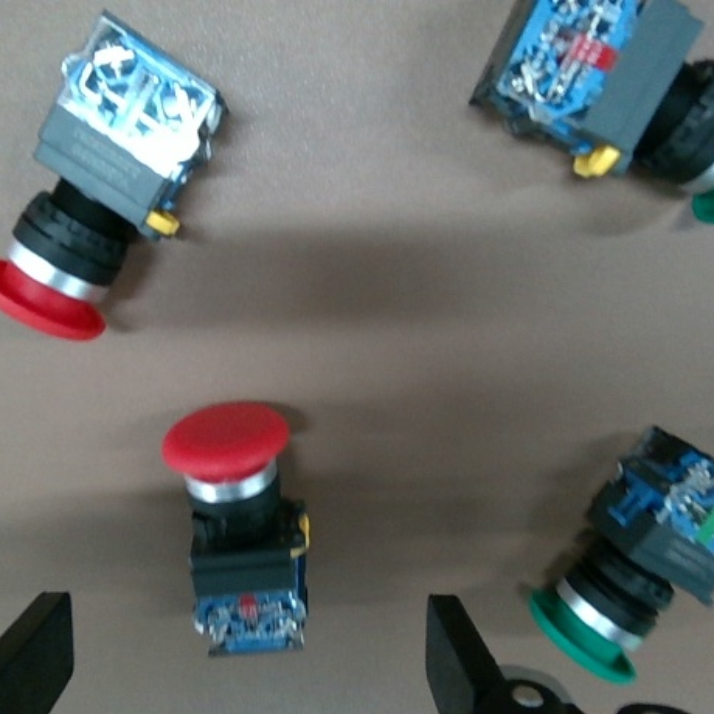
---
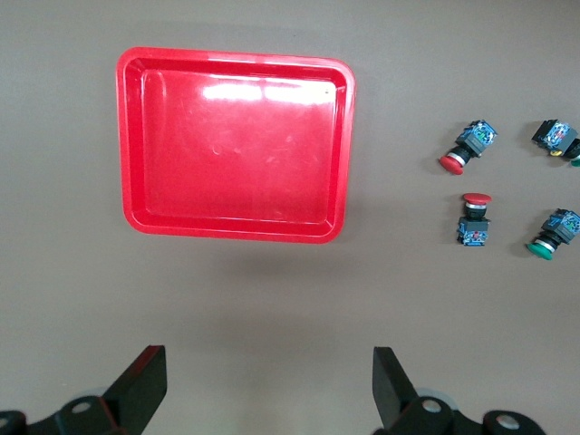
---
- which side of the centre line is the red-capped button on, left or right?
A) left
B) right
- B
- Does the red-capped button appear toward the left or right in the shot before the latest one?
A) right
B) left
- B
